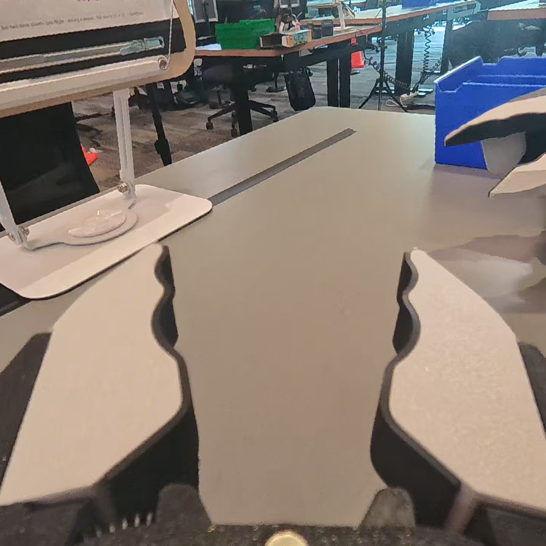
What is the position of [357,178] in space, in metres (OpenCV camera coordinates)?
(0.113, -0.122, 0.532)

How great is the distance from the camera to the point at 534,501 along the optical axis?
0.190 feet

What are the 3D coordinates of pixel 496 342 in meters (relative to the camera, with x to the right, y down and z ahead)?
(0.049, 0.015, 0.086)

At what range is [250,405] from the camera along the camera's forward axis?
246mm

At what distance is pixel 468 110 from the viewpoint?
19.03 inches

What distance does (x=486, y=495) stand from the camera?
5.9 centimetres

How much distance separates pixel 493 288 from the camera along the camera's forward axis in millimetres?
315

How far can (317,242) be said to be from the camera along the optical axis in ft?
1.321

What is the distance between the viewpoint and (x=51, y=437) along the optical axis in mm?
68

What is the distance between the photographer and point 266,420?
0.237 metres

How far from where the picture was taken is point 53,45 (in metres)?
0.352
